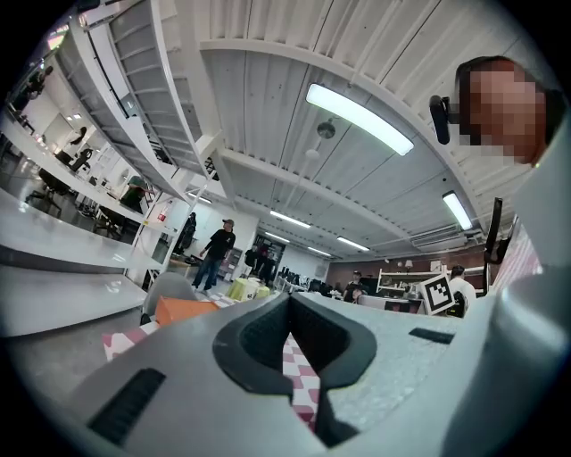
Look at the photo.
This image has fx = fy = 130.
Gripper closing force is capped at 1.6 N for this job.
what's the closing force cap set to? The closing force is capped at 1.6 N.
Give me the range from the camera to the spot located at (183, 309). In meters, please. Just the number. 0.36
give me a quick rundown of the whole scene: It's a wide fisheye view of a large indoor workspace with a white corrugated ceiling and long strip lights. Several people are around, some standing and some further back near desks and equipment. The gripper is in the foreground, with a checkered surface and something orange just beyond it.
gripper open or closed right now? Looks open, gap between the fingers
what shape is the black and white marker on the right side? Square, tilted to one side
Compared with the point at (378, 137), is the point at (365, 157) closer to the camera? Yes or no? No
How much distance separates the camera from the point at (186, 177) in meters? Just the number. 1.71
